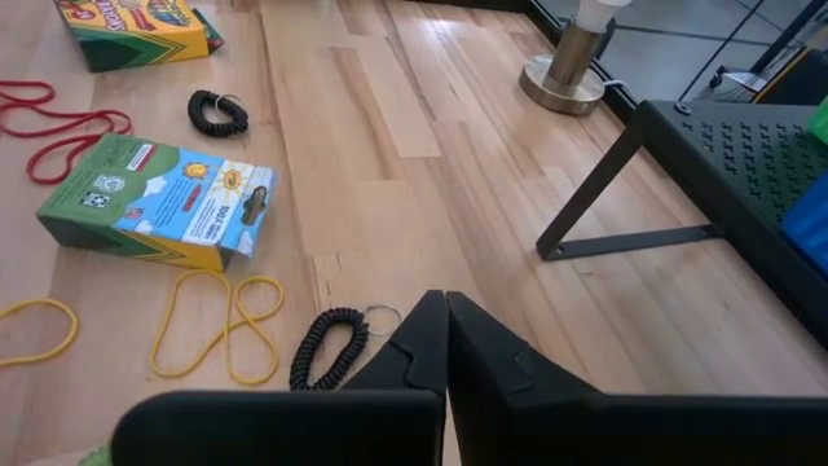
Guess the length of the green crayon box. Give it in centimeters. About 11.4 centimeters.
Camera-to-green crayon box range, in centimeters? About 24.7 centimeters.
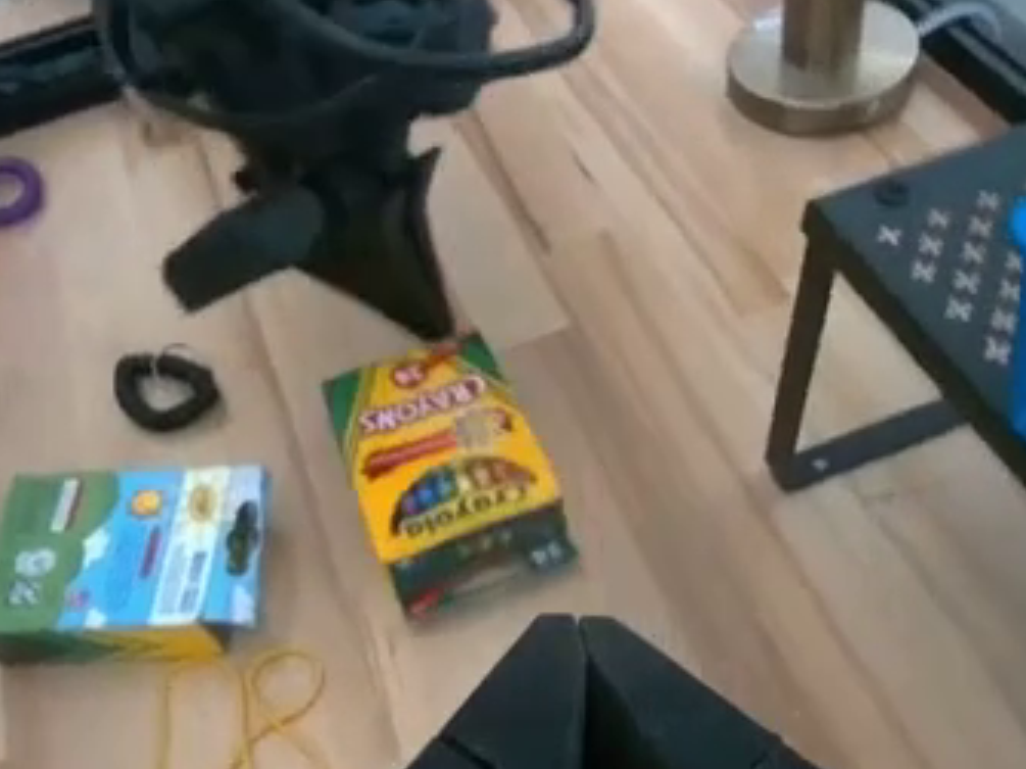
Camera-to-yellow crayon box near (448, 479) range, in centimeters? About 35.8 centimeters.
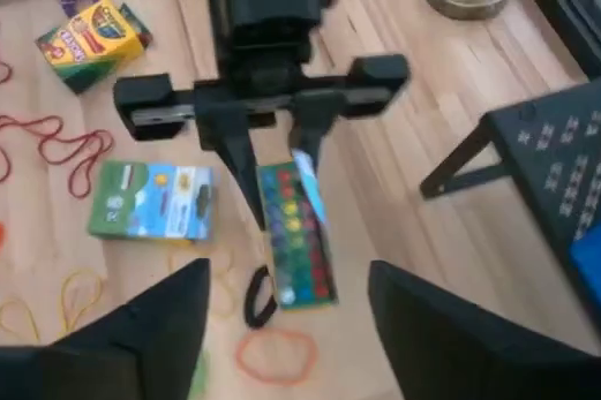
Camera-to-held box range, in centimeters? About 21.3 centimeters.
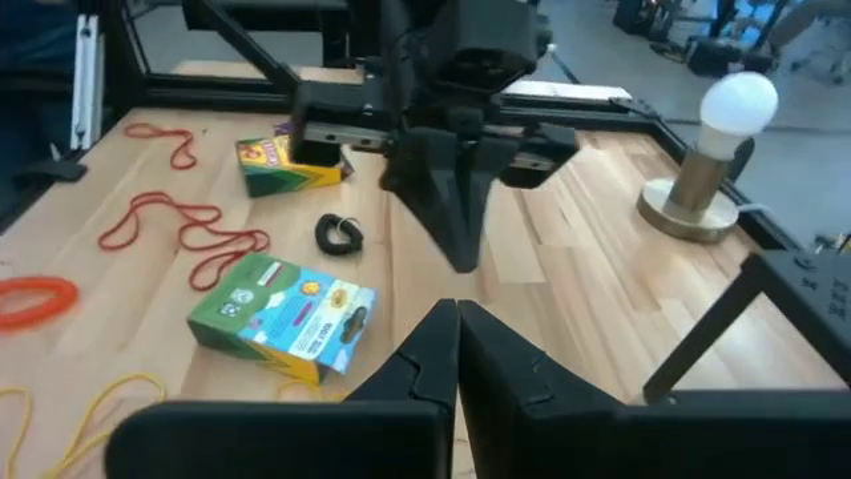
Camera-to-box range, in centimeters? About 29.3 centimeters.
